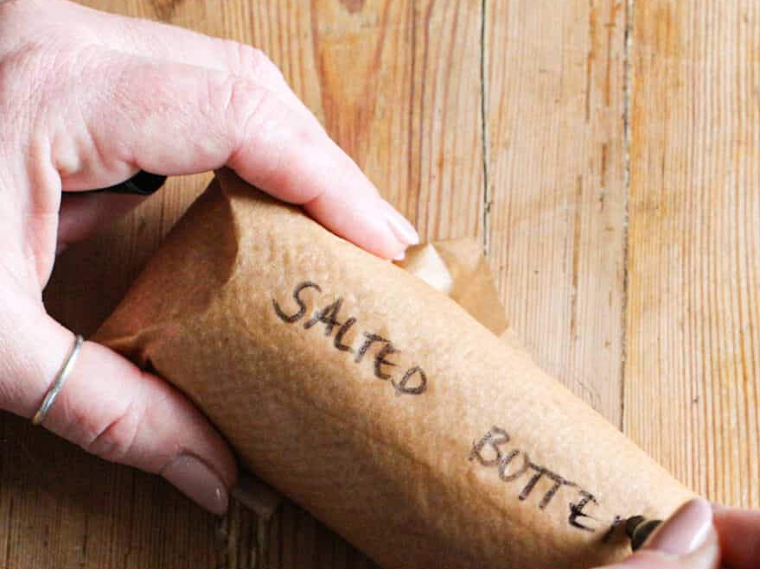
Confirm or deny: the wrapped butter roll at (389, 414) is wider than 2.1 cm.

Yep

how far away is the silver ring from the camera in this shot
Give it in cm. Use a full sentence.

The camera's distance to the silver ring comes out to 28.7 cm.

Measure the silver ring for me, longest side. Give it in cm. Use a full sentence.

The physical length of the silver ring comes to roughly 2.0 cm.

